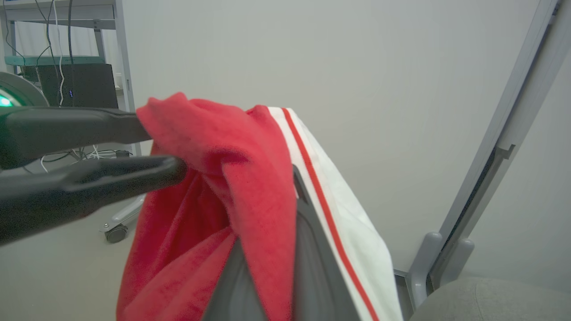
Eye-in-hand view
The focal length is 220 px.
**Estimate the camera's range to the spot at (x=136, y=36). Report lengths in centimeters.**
60.8 cm

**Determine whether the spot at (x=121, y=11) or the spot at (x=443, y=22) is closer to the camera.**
the spot at (x=443, y=22)

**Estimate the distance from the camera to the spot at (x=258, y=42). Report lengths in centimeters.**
51.8 cm

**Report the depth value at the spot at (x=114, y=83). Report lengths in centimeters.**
164.9 cm

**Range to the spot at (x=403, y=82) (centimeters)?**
46.0 cm

